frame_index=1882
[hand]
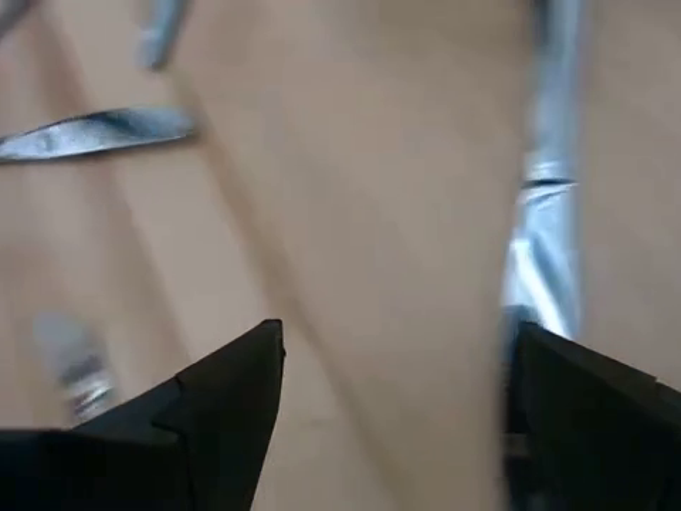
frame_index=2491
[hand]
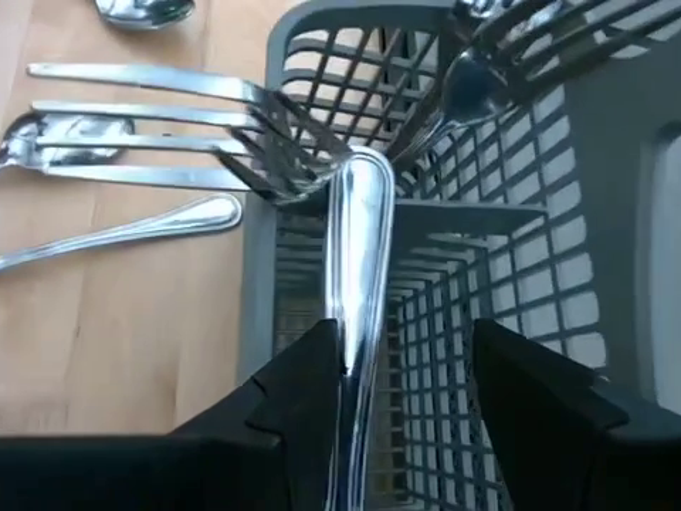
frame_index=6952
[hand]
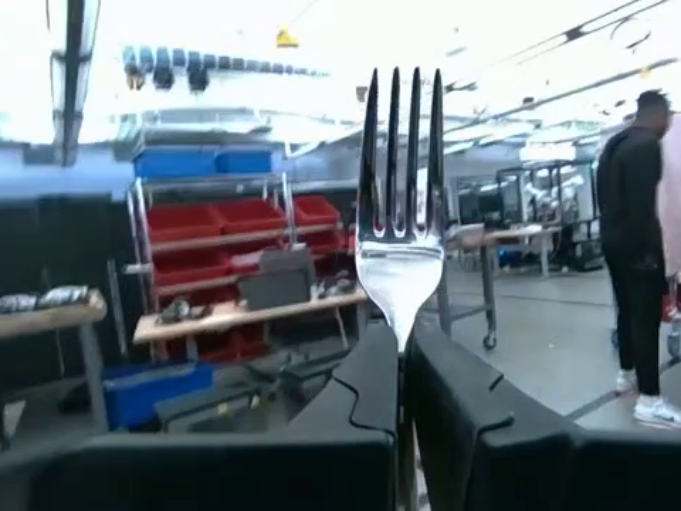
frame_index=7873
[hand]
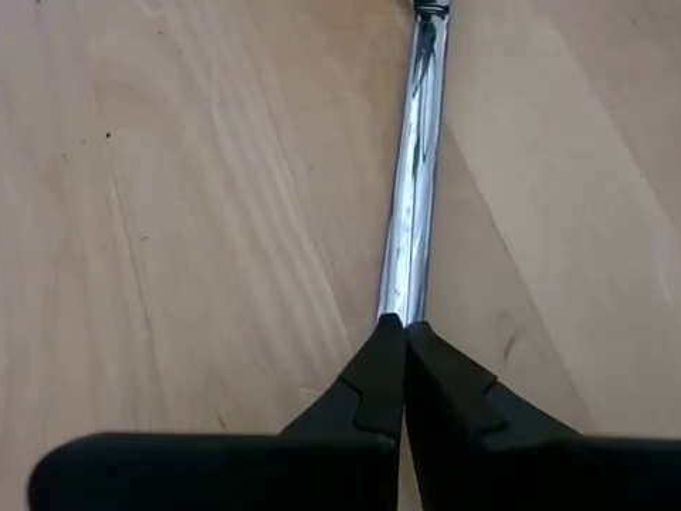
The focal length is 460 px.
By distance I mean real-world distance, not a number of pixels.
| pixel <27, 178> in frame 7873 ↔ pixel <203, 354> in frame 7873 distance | 5.9 cm. |
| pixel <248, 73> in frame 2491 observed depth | 27.9 cm. |
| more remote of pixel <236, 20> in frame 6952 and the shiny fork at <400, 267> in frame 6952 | Pixel <236, 20> in frame 6952. |
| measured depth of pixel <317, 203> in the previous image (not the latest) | 503.1 cm. |
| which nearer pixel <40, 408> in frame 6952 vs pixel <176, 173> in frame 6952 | Pixel <40, 408> in frame 6952. |
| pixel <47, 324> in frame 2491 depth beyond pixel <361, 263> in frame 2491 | 10.0 cm. |
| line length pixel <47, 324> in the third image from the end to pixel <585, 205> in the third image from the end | 22.1 cm. |
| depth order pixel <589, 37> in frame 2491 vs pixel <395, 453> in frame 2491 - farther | Pixel <395, 453> in frame 2491. |
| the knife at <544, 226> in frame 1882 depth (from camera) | 13.1 cm. |
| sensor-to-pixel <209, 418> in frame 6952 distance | 206.5 cm. |
